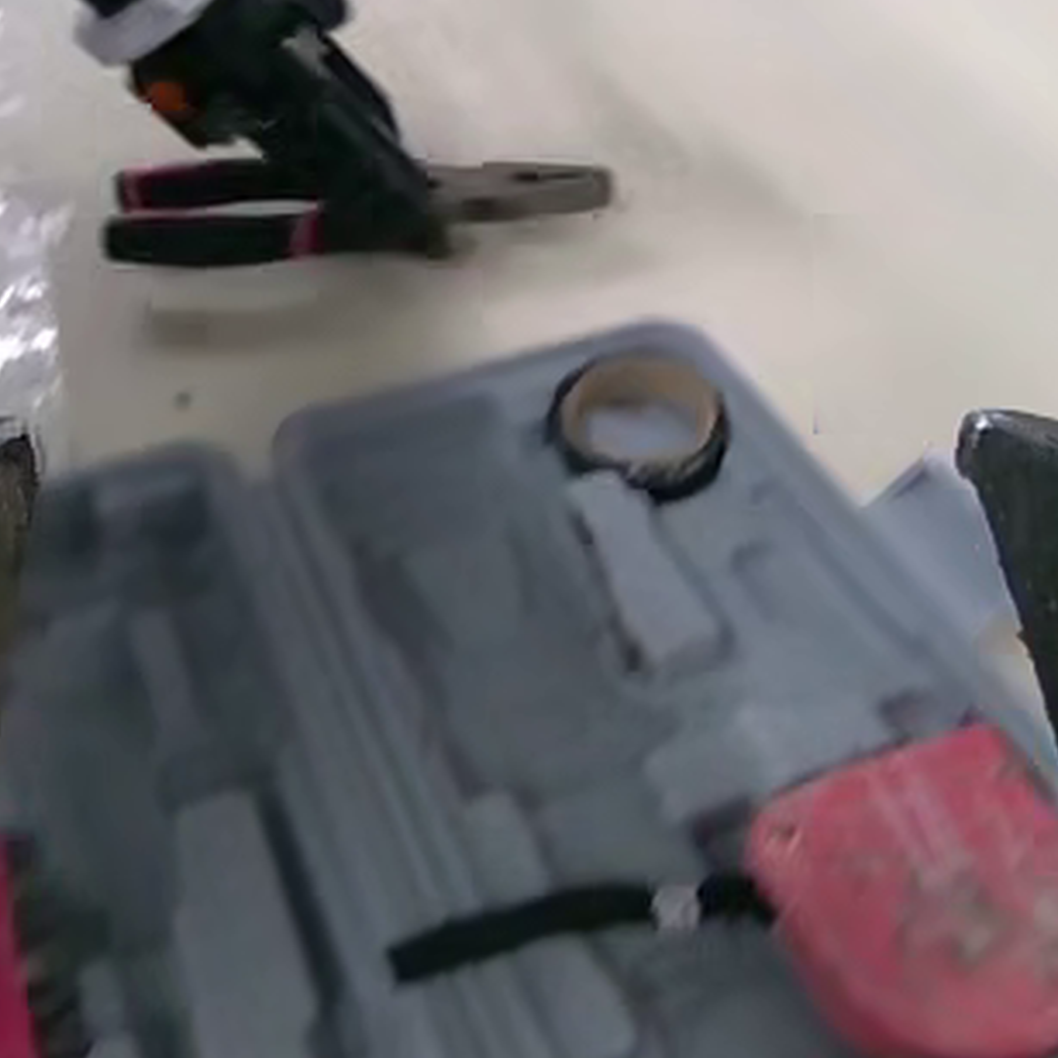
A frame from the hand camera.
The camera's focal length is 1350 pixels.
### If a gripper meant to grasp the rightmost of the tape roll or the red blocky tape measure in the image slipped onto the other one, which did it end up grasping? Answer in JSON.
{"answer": "the tape roll"}

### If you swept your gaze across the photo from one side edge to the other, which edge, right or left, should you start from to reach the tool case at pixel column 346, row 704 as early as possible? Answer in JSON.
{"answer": "left"}

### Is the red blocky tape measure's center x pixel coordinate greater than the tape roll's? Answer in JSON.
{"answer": "yes"}

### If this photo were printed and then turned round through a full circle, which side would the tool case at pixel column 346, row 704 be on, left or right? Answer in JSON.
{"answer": "left"}

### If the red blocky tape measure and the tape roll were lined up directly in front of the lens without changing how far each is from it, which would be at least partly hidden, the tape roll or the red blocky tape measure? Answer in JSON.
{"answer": "the tape roll"}

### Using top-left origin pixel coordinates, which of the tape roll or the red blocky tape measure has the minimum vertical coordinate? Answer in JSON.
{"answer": "the tape roll"}

